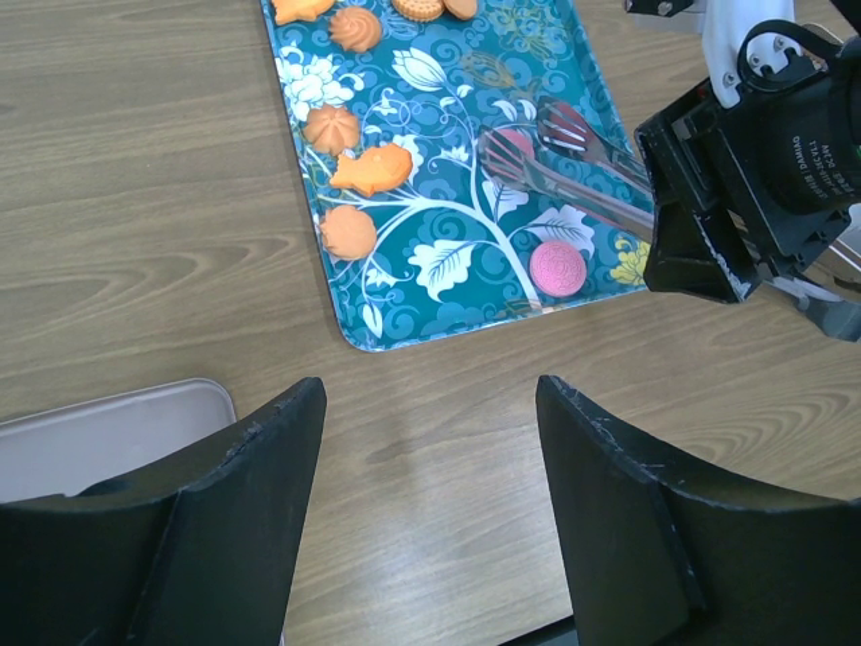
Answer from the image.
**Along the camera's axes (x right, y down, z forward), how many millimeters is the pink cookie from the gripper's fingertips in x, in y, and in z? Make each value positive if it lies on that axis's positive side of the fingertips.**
(94, -64, 246)

